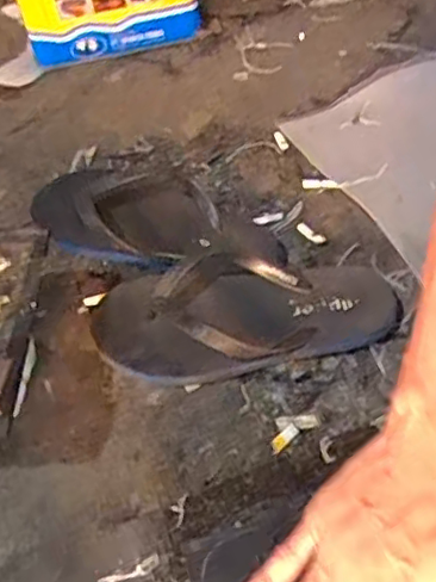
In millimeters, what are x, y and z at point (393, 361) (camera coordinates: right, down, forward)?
(150, 60, 584)

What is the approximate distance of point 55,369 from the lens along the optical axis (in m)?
0.616

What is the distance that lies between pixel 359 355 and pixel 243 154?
29.9cm

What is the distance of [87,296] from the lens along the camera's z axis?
0.652 m

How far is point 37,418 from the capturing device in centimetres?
58.6

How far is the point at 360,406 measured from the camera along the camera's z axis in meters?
0.559

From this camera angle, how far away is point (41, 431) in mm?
577

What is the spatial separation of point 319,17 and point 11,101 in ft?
1.467

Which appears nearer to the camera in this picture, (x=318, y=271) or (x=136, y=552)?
(x=136, y=552)

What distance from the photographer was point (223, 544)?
0.448 m

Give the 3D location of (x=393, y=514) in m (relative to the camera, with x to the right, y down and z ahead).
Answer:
(0.100, 0.127, 0.393)

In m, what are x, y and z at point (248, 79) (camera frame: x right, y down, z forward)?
(0.040, -0.275, 0.883)

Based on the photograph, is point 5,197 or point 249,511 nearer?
point 249,511

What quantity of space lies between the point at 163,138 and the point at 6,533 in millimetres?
466

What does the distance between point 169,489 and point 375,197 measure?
0.342 m

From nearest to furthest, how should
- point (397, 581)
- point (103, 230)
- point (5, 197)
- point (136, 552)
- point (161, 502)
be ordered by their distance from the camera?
point (397, 581)
point (136, 552)
point (161, 502)
point (103, 230)
point (5, 197)

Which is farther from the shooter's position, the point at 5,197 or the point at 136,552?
the point at 5,197

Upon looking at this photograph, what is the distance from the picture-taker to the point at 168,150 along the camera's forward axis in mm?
800

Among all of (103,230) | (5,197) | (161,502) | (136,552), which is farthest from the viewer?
(5,197)

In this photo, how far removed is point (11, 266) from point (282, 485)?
0.261 m

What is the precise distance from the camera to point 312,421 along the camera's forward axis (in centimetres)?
55.6

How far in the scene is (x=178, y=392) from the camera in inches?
22.97

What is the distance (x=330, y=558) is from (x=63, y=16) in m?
0.758
